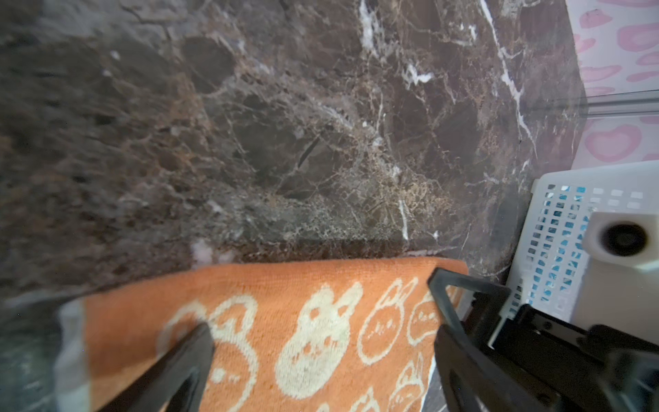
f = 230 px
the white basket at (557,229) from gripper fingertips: 36 cm
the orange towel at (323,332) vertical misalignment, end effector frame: down: 3 cm
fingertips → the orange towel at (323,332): 4 cm
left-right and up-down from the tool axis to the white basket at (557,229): right: 30 cm, then down: 7 cm
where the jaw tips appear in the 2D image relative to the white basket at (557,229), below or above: below
